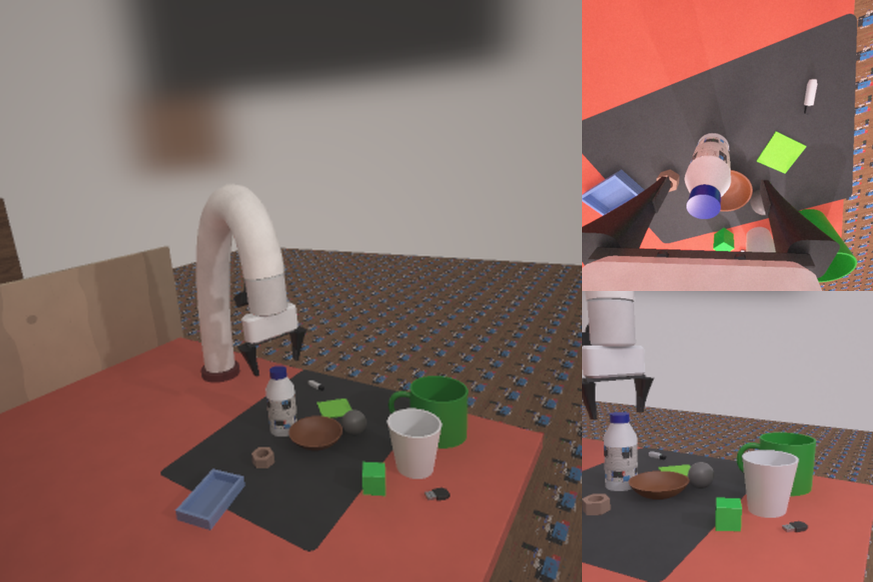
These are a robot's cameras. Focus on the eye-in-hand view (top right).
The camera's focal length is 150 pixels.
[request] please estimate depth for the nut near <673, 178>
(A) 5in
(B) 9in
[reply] (B) 9in
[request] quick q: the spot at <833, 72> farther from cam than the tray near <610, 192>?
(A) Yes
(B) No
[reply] (B) No
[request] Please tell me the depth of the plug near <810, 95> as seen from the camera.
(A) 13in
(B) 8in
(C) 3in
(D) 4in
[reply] (B) 8in
